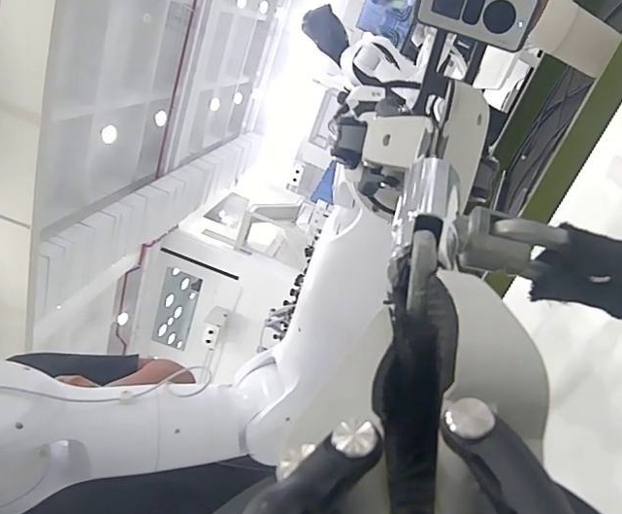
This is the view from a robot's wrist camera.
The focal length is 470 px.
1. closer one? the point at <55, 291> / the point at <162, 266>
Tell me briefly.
The point at <55, 291>, by the look of it.
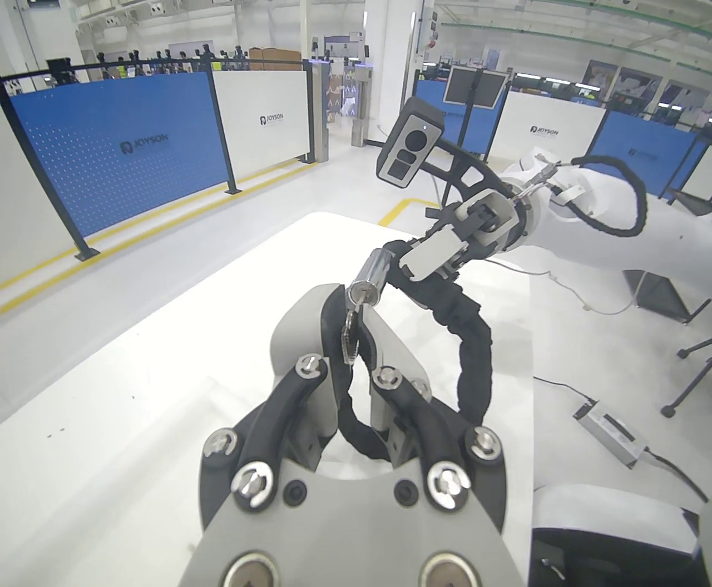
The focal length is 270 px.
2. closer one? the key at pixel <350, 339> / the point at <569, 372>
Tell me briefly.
The key at pixel <350, 339>, by the look of it.
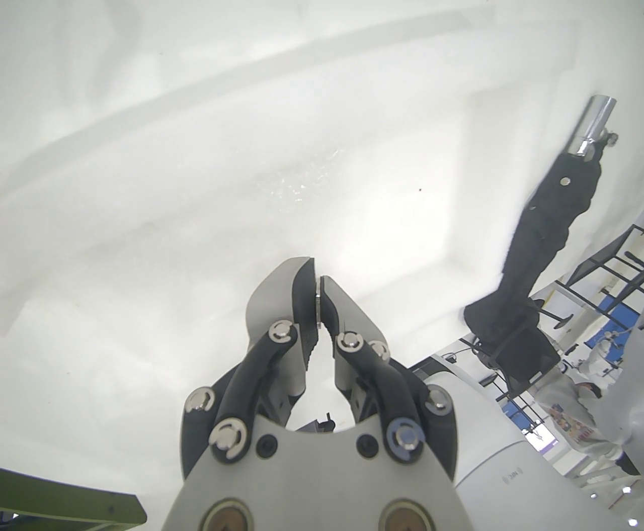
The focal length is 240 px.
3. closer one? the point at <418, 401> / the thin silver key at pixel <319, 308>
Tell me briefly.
The point at <418, 401>, by the look of it.
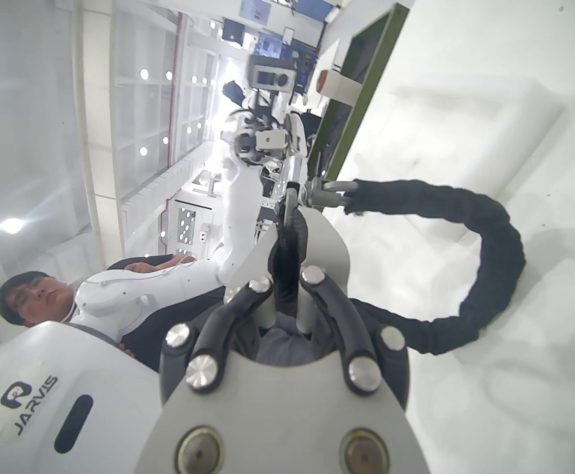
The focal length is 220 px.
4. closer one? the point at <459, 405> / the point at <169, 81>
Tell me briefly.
The point at <459, 405>, by the look of it.
